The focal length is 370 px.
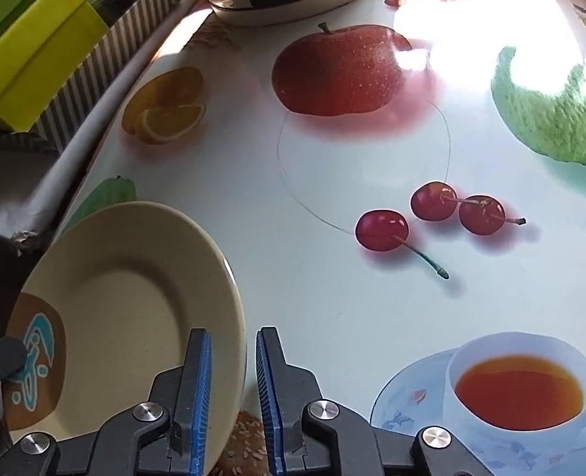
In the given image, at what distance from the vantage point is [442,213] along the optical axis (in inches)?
5.39

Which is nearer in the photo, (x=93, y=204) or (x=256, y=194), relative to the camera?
(x=256, y=194)

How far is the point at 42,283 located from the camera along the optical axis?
16.4 cm

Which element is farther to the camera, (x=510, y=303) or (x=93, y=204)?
(x=93, y=204)

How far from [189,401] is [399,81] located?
0.561ft

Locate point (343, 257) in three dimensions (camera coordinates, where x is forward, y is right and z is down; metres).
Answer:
(0.142, 0.020, 0.007)

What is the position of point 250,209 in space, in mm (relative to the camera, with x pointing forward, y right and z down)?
(164, -19, -13)

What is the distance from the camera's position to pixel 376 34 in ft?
0.63

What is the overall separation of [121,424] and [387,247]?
10.8cm

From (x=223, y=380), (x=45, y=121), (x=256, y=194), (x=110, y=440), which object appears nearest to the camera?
(x=110, y=440)

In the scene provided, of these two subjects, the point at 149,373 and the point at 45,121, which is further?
the point at 45,121

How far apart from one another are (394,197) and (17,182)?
1.033ft

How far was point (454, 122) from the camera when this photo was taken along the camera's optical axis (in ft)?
0.50

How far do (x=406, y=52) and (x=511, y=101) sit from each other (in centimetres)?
6.4

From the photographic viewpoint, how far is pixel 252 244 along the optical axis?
156 mm

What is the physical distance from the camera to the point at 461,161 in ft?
0.47

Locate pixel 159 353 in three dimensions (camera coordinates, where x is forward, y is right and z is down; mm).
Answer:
(135, -53, 47)

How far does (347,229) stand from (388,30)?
0.14m

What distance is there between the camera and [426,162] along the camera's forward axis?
14.8 centimetres

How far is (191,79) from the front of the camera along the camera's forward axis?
0.23 m

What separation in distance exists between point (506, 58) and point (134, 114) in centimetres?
23.8

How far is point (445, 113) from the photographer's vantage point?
15.6 centimetres

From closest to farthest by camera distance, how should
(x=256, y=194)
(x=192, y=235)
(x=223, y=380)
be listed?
(x=223, y=380)
(x=192, y=235)
(x=256, y=194)
